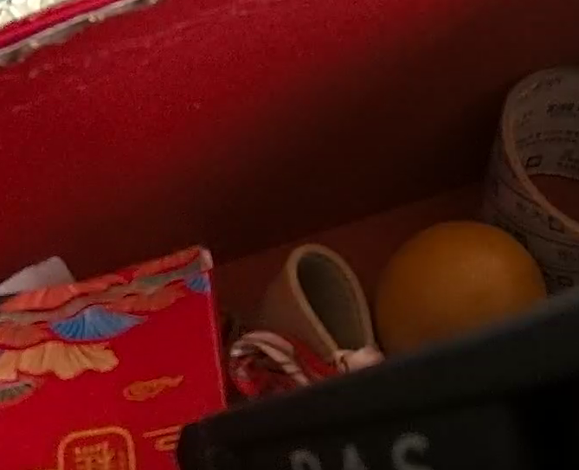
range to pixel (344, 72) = 7.6 inches.
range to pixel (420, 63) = 7.9 inches.
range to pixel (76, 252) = 8.4 inches.
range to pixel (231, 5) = 6.2 inches.
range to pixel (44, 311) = 7.7 inches.
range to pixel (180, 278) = 7.7 inches.
